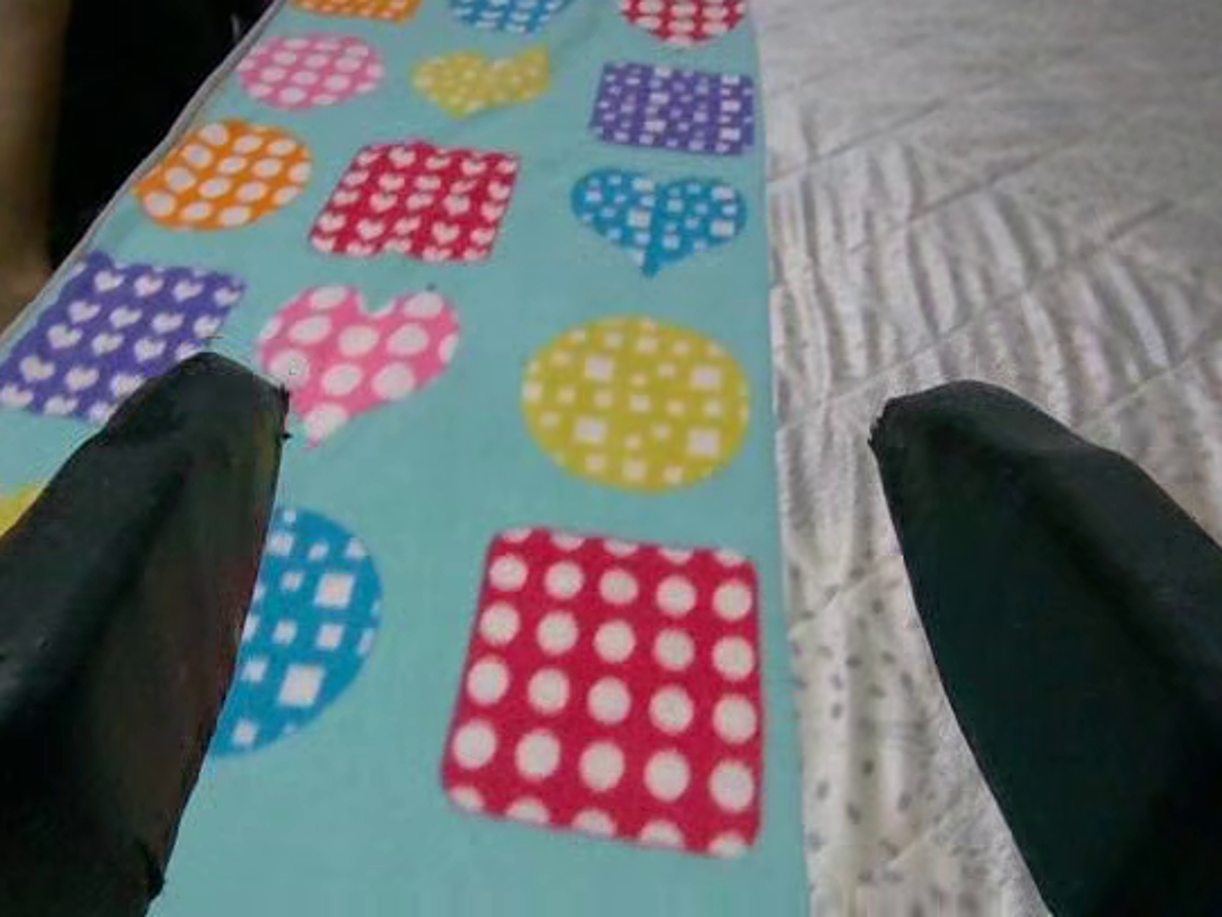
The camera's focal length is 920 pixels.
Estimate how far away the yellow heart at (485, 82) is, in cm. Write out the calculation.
Real size ≈ 11.4 cm
Edge pixels: (416, 87), (549, 79)
Apparent size = √((549 - 416)² + (87 - 79)²) = 133 px
Distance = focal length × real size / apparent size = 920 × 11.4 / 133 = 78.9 cm
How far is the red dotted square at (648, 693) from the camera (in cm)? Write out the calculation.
Real size ≈ 13.4 cm
Edge pixels: (464, 673), (763, 707)
Apparent size = √((763 - 464)² + (707 - 673)²) = 301 px
Distance = focal length × real size / apparent size = 920 × 13.4 / 301 = 41.0 cm
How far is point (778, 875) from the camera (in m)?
0.362
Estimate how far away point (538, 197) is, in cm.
67.4
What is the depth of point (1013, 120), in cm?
76.4
